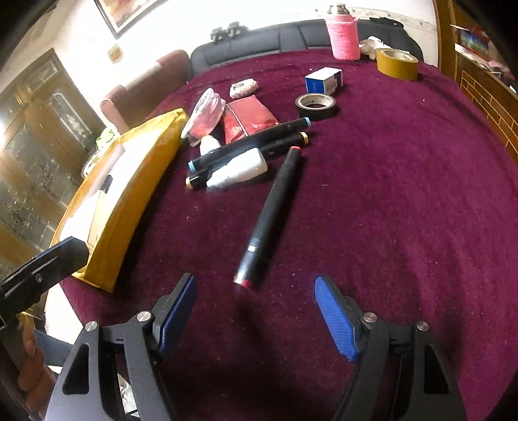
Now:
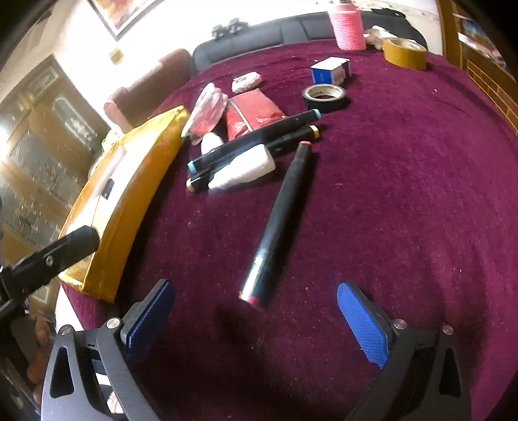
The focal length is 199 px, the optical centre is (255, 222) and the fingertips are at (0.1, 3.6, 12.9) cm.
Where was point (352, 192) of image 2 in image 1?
[336, 192]
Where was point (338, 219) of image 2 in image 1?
[323, 215]
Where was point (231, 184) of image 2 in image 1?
[228, 183]
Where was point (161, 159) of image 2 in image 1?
[161, 158]
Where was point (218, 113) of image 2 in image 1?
[216, 117]
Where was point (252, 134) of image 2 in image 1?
[248, 138]
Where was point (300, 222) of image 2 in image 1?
[289, 217]
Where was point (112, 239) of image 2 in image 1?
[113, 231]
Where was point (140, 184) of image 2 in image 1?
[141, 180]
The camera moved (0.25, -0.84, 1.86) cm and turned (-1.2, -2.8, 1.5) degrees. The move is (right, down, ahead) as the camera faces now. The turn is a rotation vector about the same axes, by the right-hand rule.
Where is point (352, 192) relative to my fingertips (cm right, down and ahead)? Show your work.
In image 1: (336, 192)
Lens distortion: small
Corrected for the turn = (336, 192) rotated by (1.2, 2.8, -1.5) degrees = (347, 185)
Parallax in y = 185 − 192 = -7 px, too small to triangulate
Estimated depth ≈ 14.3 cm
Right of the camera ≈ 7.6 cm
Down from the camera ≈ -2.4 cm
Offset = (right, down, depth) − fingertips = (7.6, -2.4, 14.3) − (0.1, 3.6, 12.9) = (7.5, -6.0, 1.4) cm
Is that point where the fingertips would close? no
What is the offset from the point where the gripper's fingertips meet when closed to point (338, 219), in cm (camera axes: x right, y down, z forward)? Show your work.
In image 1: (323, 215)
Lens distortion: small
Corrected for the turn = (323, 215) rotated by (1.2, 2.8, -1.5) degrees = (334, 209)
Parallax in y = 209 − 219 = -10 px
Pixels from centre = 209 − 222 = -13 px
Depth = (focal length × move down − pixels from centre × move ahead) / parallax = (199 × (-0.84) − (-13) × 1.86) / (-10) = (-167.16 − (-24.18)) / (-10) = -142.98 / (-10) = 14.3 cm
Right of the camera ≈ 6.3 cm
Down from the camera ≈ -0.2 cm
Offset = (right, down, depth) − fingertips = (6.3, -0.2, 14.3) − (0.1, 3.6, 12.9) = (6.2, -3.8, 1.4) cm
Is that point where the fingertips would close? no
